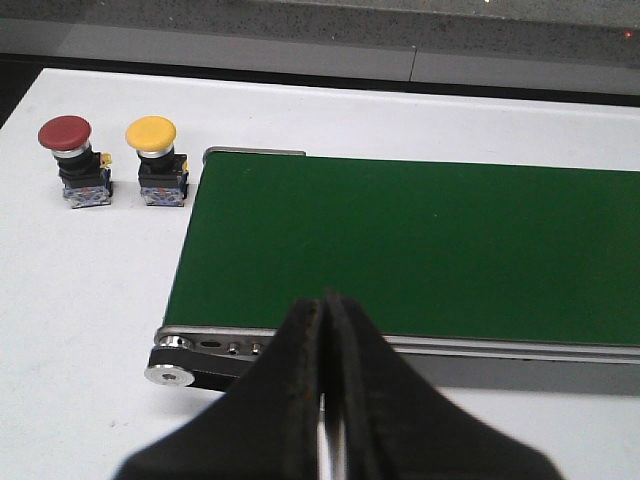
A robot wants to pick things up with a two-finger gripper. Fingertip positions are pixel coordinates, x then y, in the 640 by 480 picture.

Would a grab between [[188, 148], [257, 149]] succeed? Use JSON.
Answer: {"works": false, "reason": "finger_hits_object"}

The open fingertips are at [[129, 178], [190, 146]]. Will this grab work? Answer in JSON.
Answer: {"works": true}

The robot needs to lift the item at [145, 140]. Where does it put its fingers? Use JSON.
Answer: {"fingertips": [[123, 157], [193, 162]]}

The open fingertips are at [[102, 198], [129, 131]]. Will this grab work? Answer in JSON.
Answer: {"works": false, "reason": "slips"}

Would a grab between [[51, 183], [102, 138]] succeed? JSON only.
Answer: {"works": true}

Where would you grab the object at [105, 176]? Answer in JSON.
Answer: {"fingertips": [[41, 157], [112, 161]]}

